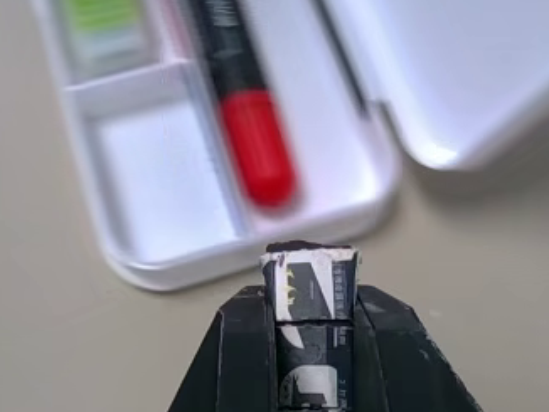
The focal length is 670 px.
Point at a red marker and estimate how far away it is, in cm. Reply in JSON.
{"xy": [246, 108], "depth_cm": 19.3}
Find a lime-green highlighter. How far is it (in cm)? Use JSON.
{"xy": [108, 41], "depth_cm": 20.5}
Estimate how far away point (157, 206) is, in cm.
19.5
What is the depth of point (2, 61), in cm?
21.0
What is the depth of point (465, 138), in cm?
17.3
